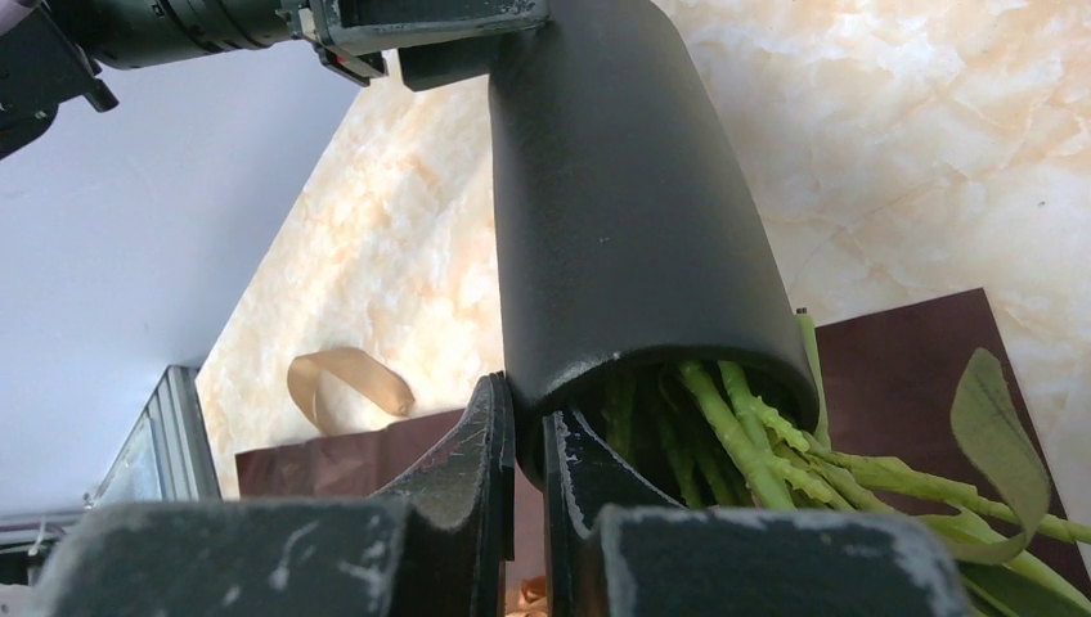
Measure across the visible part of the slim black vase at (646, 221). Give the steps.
Actual size ≈ 7.3 cm
Opposite edges: (498, 253), (752, 199)
Size in the image = √((752 − 498)² + (253 − 199)²) = 260 px
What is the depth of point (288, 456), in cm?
44.6
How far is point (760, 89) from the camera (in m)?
0.268
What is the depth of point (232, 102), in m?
0.510
